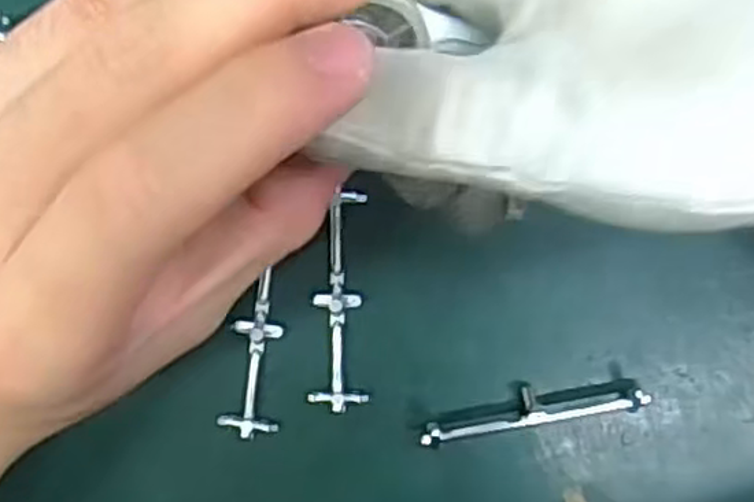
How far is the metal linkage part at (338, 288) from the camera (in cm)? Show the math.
Opposite edges: (339, 190), (338, 414)
Real span: about 7.0 cm
Span in pixels = sqrt((339 - 338)^2 + (414 - 190)^2) = 224 px
Focal length: about 900 px
Distance from the camera = focal length * real span / span in pixels = 900 * 7.0 / 224 = 28.1 cm
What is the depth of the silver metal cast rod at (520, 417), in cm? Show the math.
Opposite edges: (419, 429), (644, 389)
Real span: about 7.3 cm
Span in pixels = sqrt((644 - 419)^2 + (429 - 389)^2) = 229 px
Distance from the camera = focal length * real span / span in pixels = 900 * 7.3 / 229 = 28.7 cm
